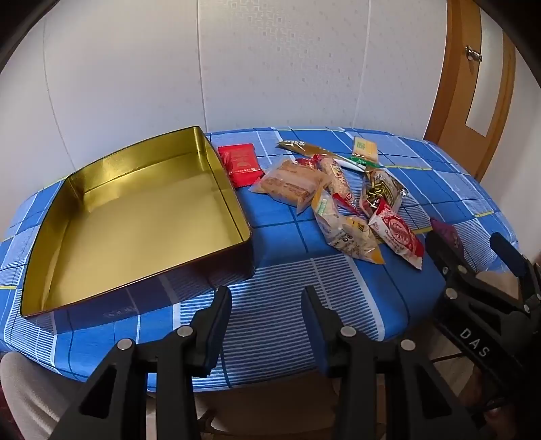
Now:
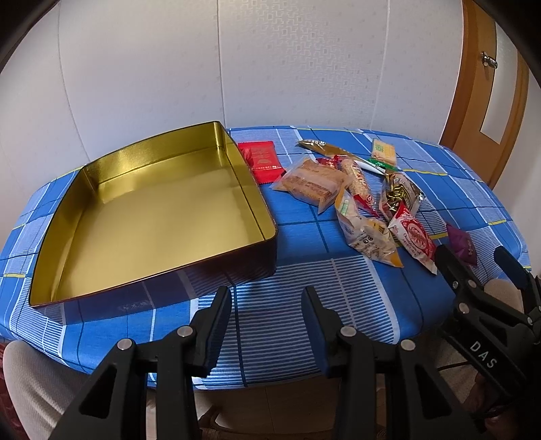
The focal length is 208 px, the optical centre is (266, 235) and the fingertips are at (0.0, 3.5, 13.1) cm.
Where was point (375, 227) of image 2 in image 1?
[354, 225]
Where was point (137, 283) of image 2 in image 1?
[122, 289]
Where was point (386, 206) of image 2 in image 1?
[366, 203]
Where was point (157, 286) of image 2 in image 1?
[141, 291]
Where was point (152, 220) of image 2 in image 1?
[137, 226]
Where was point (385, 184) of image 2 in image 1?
[365, 181]
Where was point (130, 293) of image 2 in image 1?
[115, 300]
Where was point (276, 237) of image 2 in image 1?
[251, 240]
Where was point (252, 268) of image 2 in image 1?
[231, 271]
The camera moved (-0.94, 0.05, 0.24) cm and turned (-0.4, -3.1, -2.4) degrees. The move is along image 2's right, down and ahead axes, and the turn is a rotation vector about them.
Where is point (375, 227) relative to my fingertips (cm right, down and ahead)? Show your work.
In image 1: (354, 225)
Lens distortion: too large to triangulate
Depth by eye: about 18.1 cm
Right of the camera: about 10.5 cm
Down from the camera: about -0.7 cm
Offset = (right, down, depth) - fingertips = (10.5, -0.7, 18.1) - (0.0, 3.5, 13.1) = (10.5, -4.2, 5.0) cm
Between the fingers? no
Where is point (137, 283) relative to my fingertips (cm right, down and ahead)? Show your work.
In image 1: (122, 289)
Lens distortion: too large to triangulate
Depth by eye: about 12.4 cm
Right of the camera: about -9.2 cm
Down from the camera: about 3.5 cm
Offset = (right, down, depth) - fingertips = (-9.2, 3.5, 12.4) - (0.0, 3.5, 13.1) = (-9.2, 0.0, -0.7) cm
Between the fingers? no
